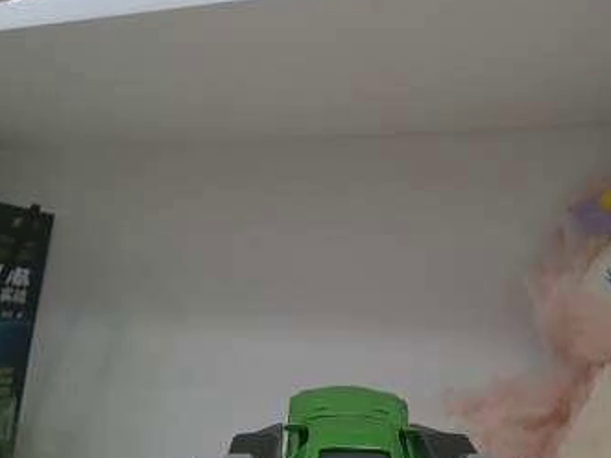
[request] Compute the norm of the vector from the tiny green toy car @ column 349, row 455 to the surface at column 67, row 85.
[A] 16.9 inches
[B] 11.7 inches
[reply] A
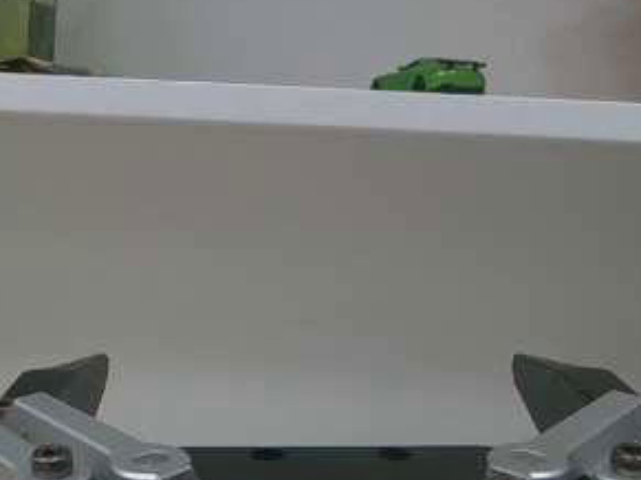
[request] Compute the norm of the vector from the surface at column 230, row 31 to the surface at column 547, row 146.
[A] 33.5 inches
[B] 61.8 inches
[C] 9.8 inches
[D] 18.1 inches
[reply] C
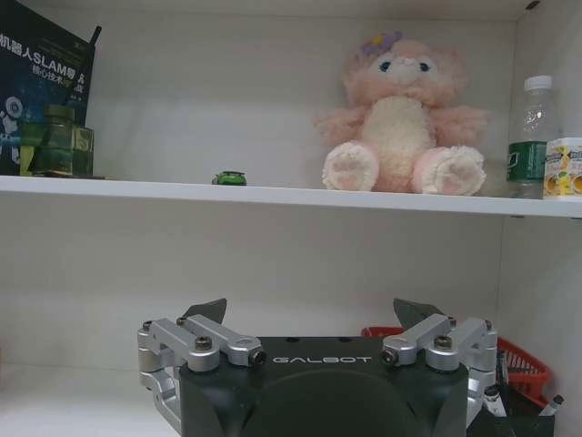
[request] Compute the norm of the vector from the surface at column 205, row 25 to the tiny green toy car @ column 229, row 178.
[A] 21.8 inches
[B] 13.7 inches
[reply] B
